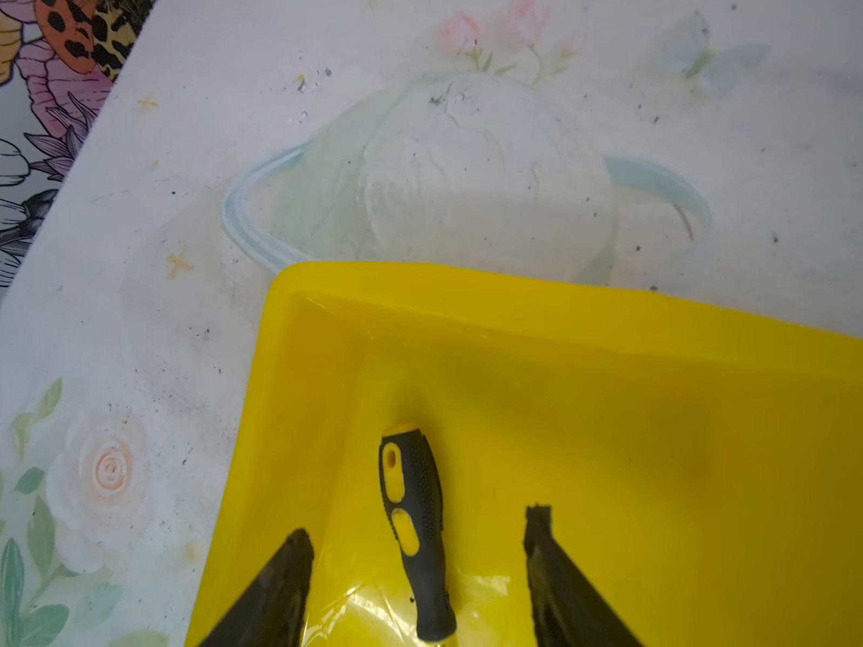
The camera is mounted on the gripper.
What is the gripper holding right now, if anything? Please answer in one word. Nothing
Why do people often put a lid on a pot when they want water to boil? A lid traps the heat, so the water boils faster.
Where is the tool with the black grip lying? In the yellow tray
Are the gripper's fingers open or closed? They are open
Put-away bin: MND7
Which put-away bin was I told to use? Bin MND7
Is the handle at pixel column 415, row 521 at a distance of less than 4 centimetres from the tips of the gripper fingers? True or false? False
